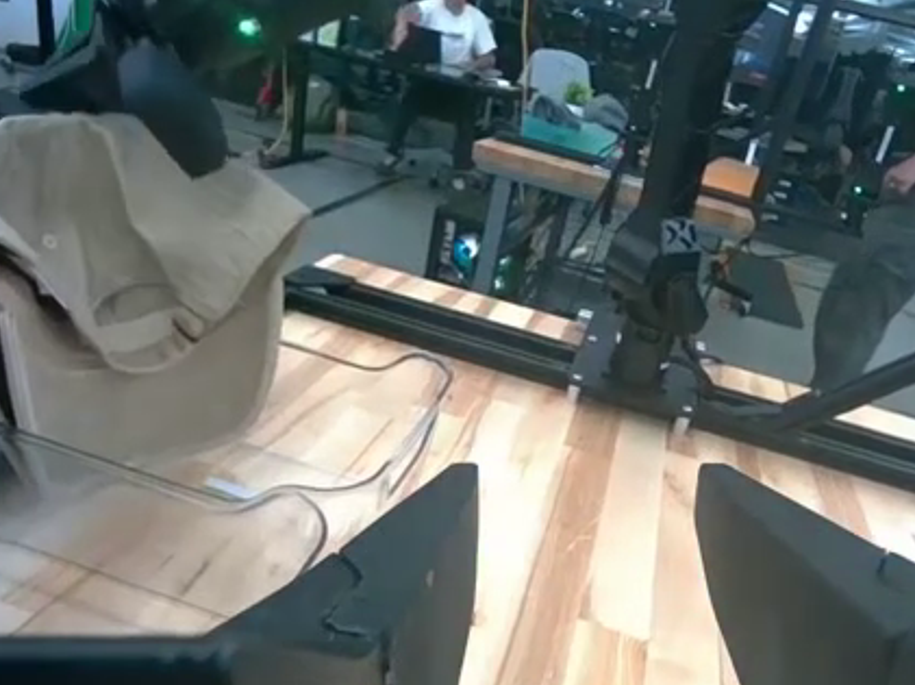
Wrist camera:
is the point seen at (133, 262) on the gripper's right side
(Y/N)
Answer:
N
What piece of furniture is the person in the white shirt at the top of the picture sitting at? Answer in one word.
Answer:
Desk
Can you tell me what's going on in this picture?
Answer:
A dark two-fingered gripper is held open above a tabletop with a cable and some tan fabric on it, in a busy workshop with people and equipment in the background.
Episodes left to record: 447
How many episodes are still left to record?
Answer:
447 episodes
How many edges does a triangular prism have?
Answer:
Nine edges
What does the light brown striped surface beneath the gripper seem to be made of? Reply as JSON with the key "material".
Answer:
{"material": "wood"}
